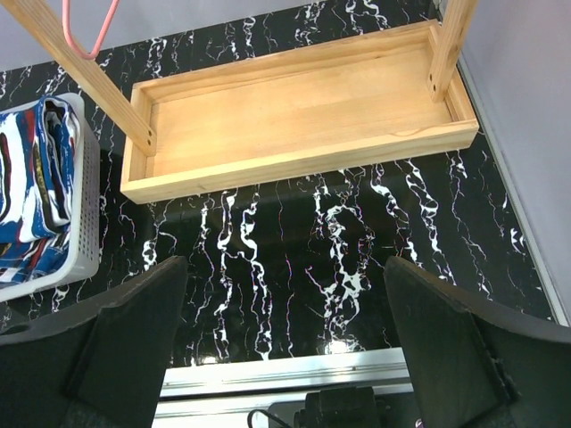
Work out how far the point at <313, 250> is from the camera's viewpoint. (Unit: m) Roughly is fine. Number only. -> 0.53
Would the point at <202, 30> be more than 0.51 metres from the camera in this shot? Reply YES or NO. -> YES
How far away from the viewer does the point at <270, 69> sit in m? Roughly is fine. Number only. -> 0.65
